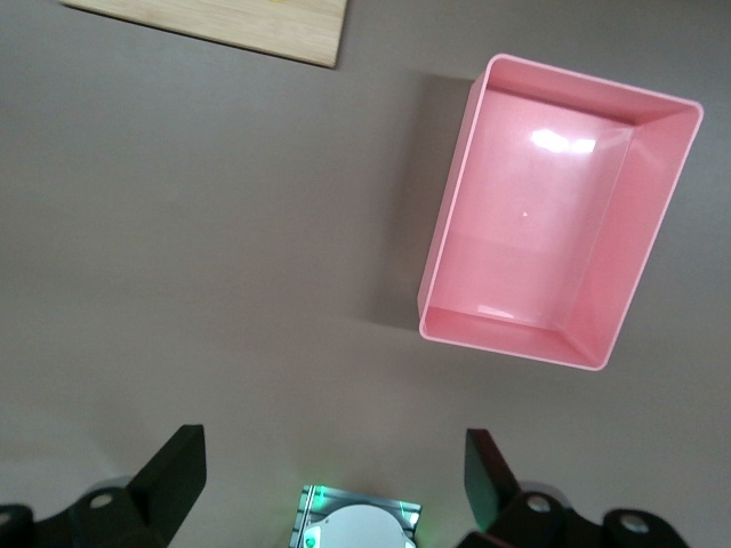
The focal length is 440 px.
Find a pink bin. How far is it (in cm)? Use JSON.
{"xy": [569, 159], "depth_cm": 57.4}
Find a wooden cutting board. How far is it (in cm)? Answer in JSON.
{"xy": [295, 29], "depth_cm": 52.0}
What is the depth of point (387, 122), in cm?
55.8
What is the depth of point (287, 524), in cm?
72.1
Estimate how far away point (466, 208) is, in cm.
58.9
